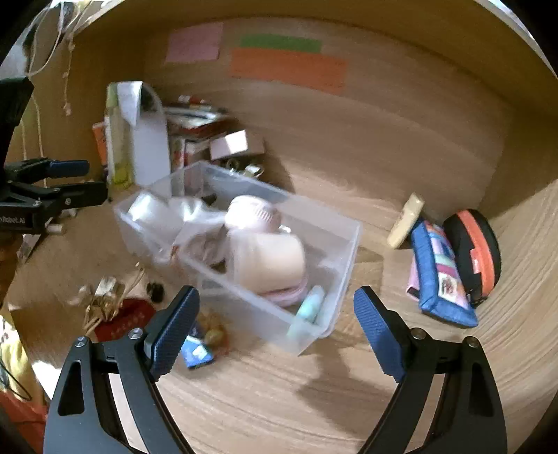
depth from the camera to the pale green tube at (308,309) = 0.211 m
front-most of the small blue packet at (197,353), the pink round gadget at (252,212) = the small blue packet
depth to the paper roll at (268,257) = 0.183 m
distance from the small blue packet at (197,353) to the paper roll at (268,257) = 0.113 m
